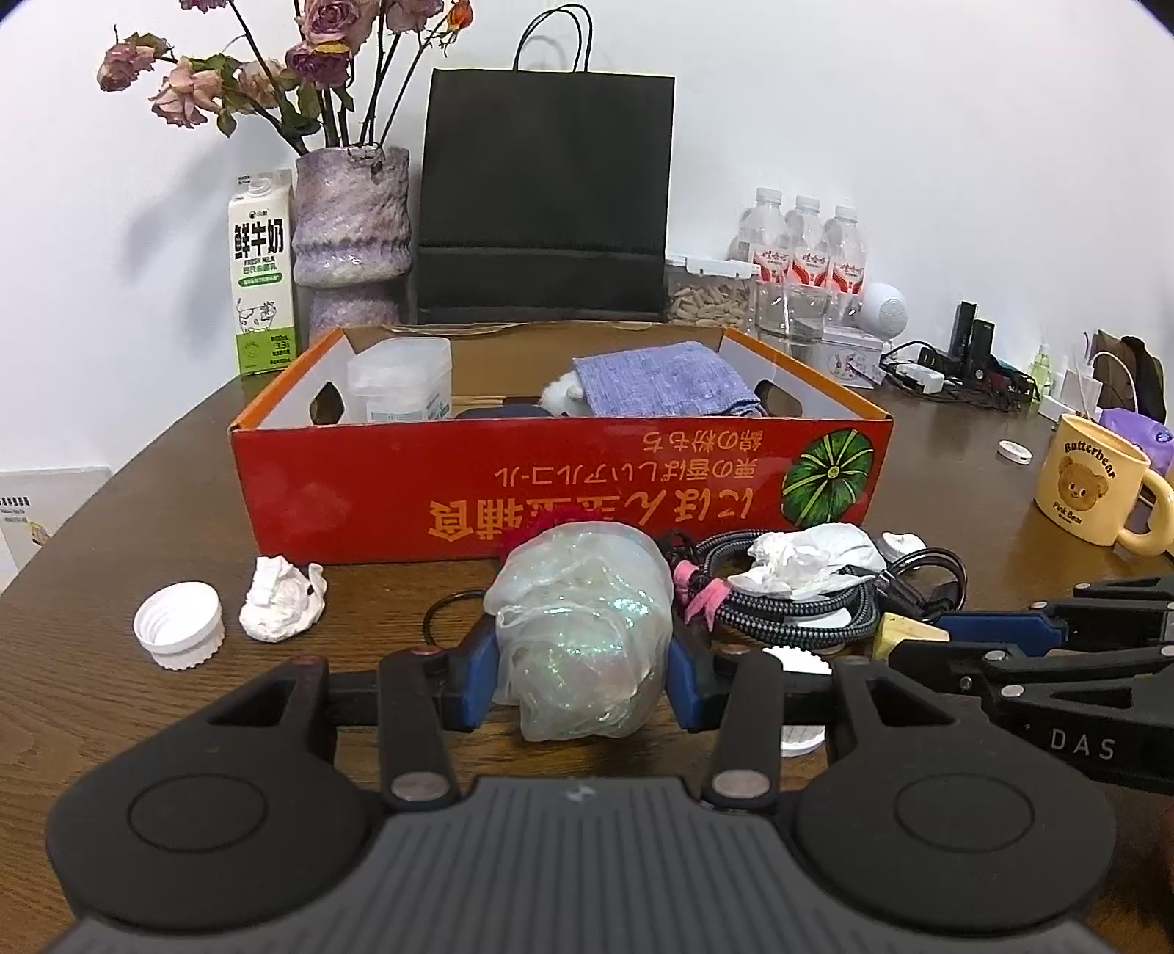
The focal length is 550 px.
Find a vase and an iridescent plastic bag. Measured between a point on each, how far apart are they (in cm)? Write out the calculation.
Vase: pixel (352, 227), depth ≈ 46.5 cm
Iridescent plastic bag: pixel (580, 601), depth ≈ 13.1 cm
Gap across the image ≈ 36.8 cm
Depth gap = 46.5 − 13.1 = 33.4 cm
Distance = √(gap across the image² + depth gap²) = √(36.8² + 33.4²) = 49.7 cm
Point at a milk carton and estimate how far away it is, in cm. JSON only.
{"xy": [258, 210], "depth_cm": 45.9}
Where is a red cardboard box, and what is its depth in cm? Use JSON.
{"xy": [340, 492], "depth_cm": 22.0}
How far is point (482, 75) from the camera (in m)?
0.433
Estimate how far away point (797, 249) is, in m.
0.615
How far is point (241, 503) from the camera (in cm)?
28.9
